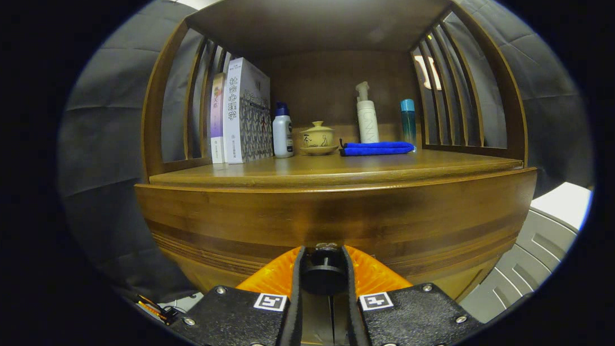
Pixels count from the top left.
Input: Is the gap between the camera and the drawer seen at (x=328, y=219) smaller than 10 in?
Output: yes
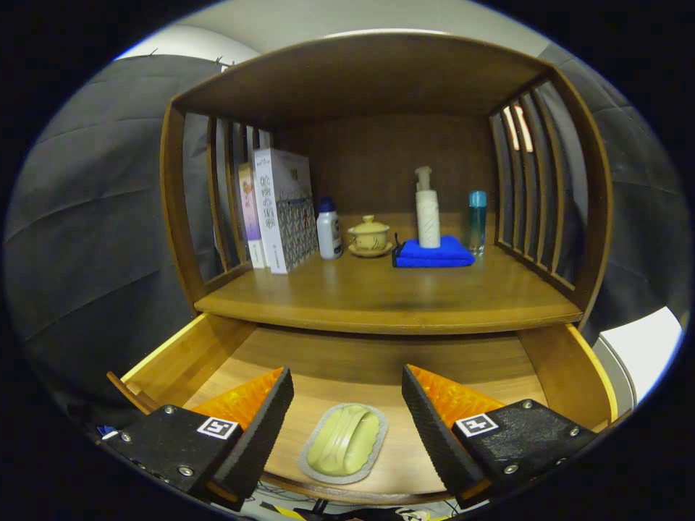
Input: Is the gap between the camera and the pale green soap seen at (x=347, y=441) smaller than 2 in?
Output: no
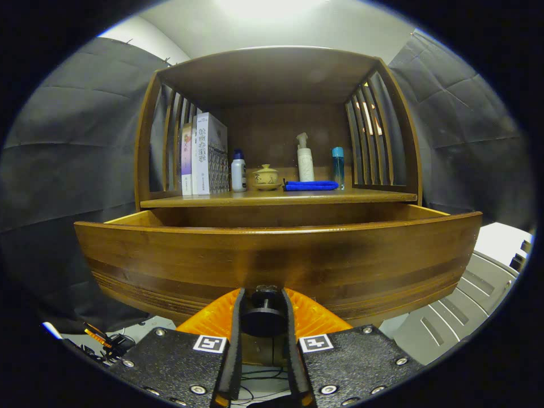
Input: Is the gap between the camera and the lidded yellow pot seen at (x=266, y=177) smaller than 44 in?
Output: yes
